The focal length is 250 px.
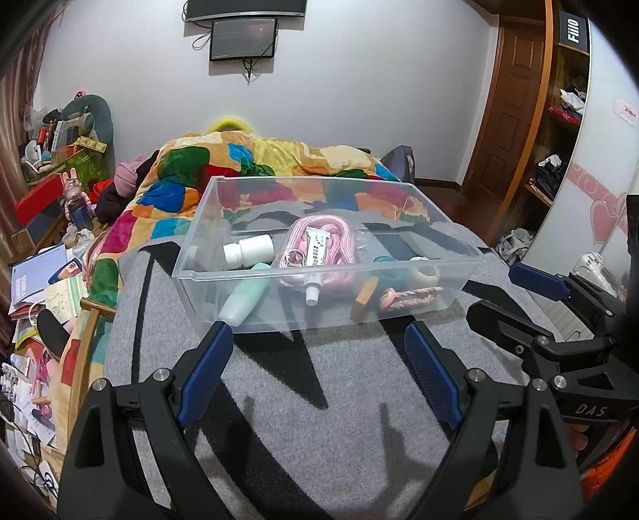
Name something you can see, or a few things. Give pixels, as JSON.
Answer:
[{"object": "clear bin", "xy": [460, 262]}]

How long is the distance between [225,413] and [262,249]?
0.500 feet

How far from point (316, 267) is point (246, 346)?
0.090m

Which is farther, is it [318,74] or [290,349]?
[318,74]

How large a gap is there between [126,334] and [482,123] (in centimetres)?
264.0

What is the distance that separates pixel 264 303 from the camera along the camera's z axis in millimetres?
168

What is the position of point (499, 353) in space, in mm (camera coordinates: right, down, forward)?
(188, 98, 191)

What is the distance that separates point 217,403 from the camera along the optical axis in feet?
0.464

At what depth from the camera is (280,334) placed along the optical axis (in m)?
0.196

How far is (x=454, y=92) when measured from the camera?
152.1cm

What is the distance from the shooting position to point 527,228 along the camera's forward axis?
1.280 metres

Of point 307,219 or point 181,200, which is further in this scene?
point 181,200

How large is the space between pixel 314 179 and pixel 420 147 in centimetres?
201.6

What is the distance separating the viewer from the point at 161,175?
55.4 cm

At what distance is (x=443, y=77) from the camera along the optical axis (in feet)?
4.625

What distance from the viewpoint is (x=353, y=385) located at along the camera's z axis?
166 millimetres

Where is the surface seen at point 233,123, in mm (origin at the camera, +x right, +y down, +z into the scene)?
(-565, -881, 1356)

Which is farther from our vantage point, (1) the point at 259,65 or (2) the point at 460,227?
(1) the point at 259,65
